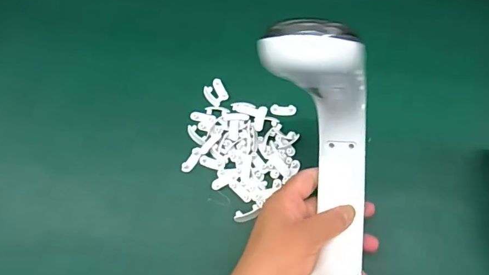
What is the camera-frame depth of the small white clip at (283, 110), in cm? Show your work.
Opposite edges: (269, 110), (296, 110)
Real size across the line of sight ≈ 3.0 cm
Apparent size = 296 - 269 = 27 px
Focal length ≈ 400 px
Distance from the camera = focal length * real size / apparent size = 400 * 3.0 / 27 = 44.4 cm
